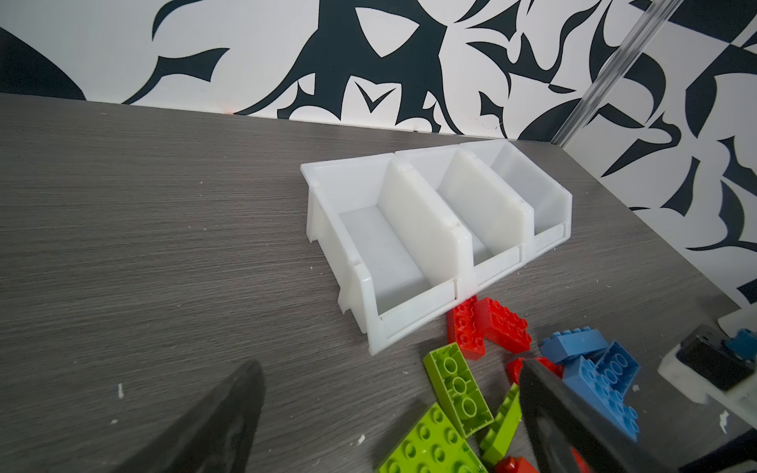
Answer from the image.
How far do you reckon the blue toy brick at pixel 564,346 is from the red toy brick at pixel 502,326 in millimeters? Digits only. 70
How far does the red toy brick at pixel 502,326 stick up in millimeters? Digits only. 34
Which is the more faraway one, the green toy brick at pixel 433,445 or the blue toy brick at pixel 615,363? blue toy brick
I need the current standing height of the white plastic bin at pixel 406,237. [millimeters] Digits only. 84
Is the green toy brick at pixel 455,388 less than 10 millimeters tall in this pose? No
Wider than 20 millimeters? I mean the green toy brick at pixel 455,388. Yes
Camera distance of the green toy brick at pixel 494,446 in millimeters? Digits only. 206
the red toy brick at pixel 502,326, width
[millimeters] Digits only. 37
